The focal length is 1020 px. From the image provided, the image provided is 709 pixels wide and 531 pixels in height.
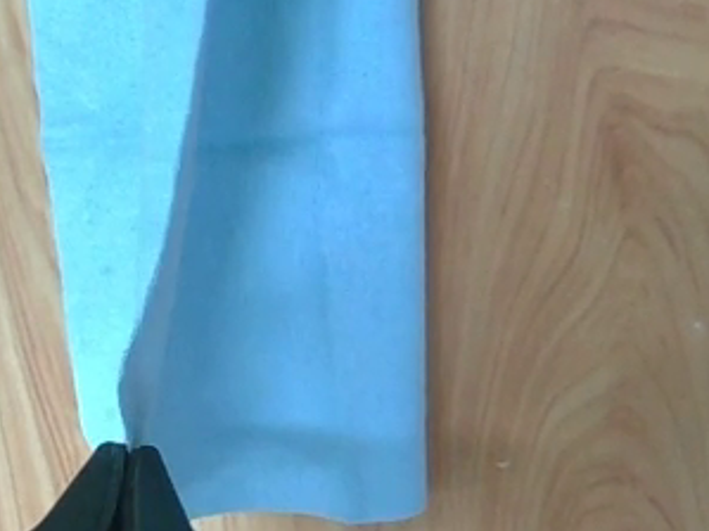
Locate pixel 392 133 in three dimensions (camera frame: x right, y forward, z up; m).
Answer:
(0.005, 0.158, 0.019)

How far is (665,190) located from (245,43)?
2.54 inches

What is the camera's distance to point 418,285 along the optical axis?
0.536 feet

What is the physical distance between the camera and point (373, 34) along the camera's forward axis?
0.155m

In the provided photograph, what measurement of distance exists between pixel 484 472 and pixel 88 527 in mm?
82

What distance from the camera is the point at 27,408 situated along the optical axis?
0.188 metres

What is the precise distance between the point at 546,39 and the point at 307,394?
0.065m

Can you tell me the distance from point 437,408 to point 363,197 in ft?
0.121

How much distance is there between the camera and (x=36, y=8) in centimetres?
16.8

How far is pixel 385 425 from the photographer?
6.58 inches

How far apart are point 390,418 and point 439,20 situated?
62mm

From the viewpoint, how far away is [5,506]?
0.636 feet

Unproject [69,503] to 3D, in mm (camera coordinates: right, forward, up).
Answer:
(-33, 114, -28)

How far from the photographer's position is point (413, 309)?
16.4 cm

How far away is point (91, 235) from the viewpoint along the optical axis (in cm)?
17.5

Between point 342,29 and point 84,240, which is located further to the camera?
point 84,240

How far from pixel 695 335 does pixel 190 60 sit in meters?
0.086

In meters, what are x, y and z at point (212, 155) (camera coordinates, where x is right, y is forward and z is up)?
(-0.023, 0.161, 0.017)

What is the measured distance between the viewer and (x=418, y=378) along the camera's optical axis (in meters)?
0.166
